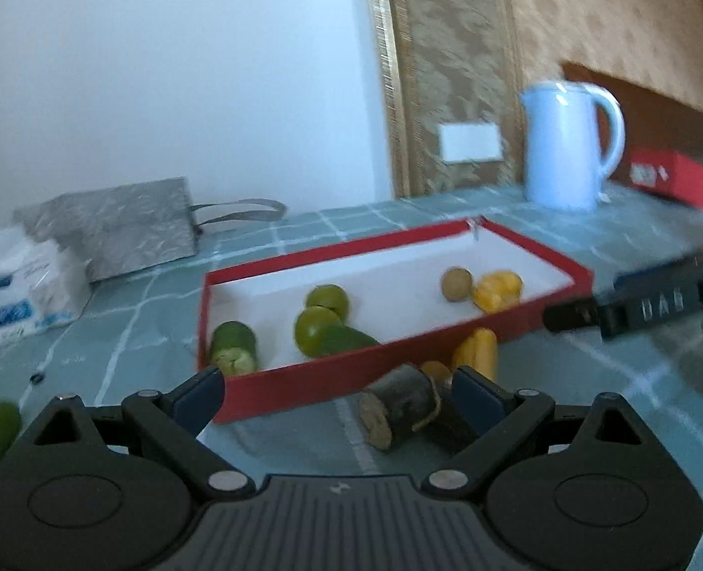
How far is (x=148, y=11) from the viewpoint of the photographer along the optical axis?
579 mm

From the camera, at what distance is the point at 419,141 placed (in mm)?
791

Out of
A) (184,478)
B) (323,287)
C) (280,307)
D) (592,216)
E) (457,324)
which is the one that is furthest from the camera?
(592,216)

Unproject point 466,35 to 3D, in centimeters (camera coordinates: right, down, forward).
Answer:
(28.7, -60.7, 73.7)

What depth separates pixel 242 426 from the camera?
0.690 ft

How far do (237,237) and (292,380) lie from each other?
438 millimetres

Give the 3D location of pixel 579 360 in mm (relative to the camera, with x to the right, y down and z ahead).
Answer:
(163, 54, 229)

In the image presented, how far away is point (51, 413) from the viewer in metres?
0.069

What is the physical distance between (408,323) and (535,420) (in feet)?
0.727

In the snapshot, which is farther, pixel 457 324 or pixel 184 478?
pixel 457 324

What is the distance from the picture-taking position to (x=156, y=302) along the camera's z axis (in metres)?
0.388

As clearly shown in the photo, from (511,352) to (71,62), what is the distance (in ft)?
3.208

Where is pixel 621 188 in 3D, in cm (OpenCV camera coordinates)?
(68.5, -24.0, 74.5)

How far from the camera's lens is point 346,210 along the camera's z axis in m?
0.687

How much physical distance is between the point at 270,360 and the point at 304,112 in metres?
0.683

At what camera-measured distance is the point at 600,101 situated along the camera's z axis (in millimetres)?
529

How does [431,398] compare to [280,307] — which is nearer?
[431,398]

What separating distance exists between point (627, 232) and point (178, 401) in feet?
2.010

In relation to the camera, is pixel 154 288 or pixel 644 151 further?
pixel 644 151

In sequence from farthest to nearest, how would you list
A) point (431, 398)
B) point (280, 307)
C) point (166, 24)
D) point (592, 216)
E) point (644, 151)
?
point (644, 151)
point (166, 24)
point (592, 216)
point (280, 307)
point (431, 398)

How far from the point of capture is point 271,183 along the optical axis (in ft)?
2.679

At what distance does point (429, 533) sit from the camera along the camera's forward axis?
48 millimetres
